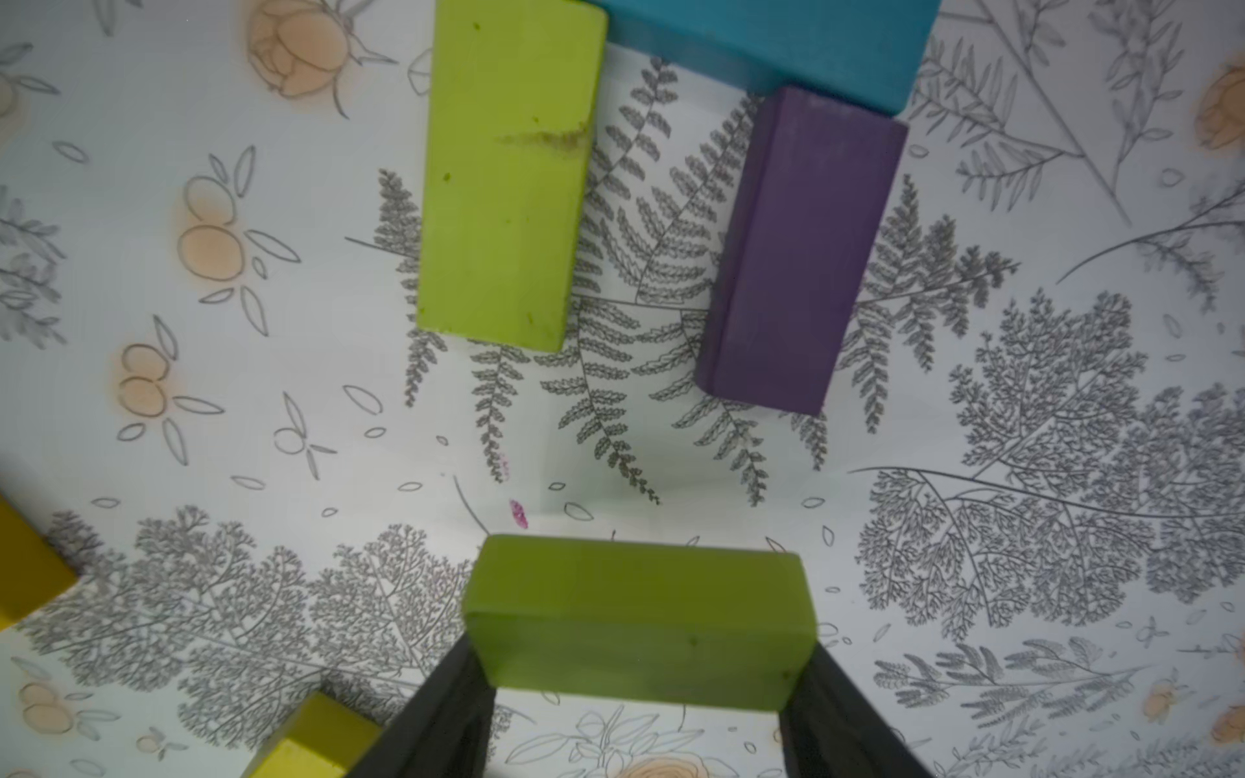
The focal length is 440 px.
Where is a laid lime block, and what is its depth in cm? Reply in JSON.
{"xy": [509, 176], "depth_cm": 8.3}
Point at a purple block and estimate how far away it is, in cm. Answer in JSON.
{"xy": [795, 249], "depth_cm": 9.2}
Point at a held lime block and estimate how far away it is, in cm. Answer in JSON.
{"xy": [640, 606], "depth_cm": 7.4}
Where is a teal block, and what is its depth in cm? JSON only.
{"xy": [774, 40], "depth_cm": 8.3}
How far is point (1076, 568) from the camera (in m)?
0.144
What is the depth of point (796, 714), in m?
0.081
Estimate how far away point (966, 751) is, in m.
0.160
